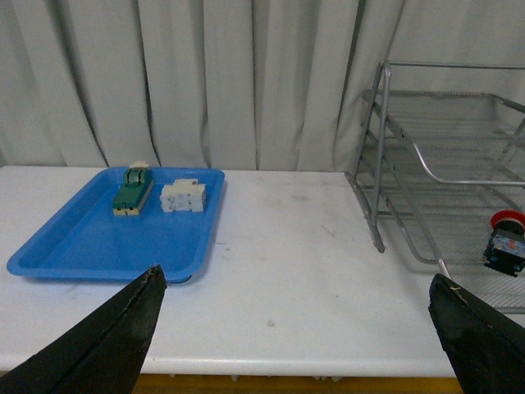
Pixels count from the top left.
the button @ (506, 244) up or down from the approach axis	down
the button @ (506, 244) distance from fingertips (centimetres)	35.2
